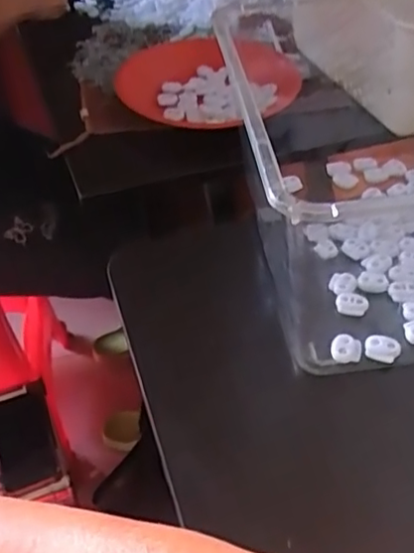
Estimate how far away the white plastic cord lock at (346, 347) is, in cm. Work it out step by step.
Opposite edges: (330, 348), (362, 348)
Actual size ≈ 2.1 cm
Size in the image = 362 - 330 = 32 px
Focal length ≈ 620 px
Distance from the camera = focal length · actual size / size in the image = 620 · 2.1 / 32 = 40.7 cm
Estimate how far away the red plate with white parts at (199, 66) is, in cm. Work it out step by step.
Opposite edges: (114, 88), (301, 76)
Actual size ≈ 21.0 cm
Size in the image = √((301 - 114)² + (88 - 76)²) = 187 px
Distance from the camera = focal length · actual size / size in the image = 620 · 21.0 / 187 = 69.6 cm
